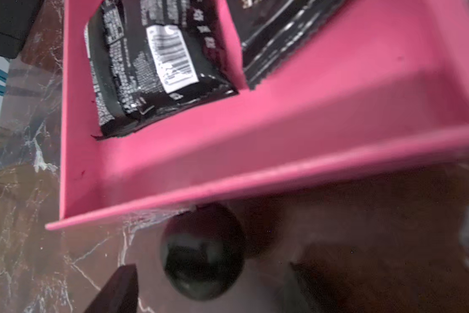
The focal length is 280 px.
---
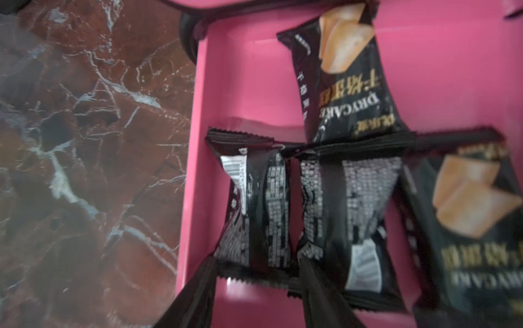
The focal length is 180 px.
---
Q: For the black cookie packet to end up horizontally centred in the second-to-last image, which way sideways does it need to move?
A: Right
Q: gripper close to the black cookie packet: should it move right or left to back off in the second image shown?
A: Left
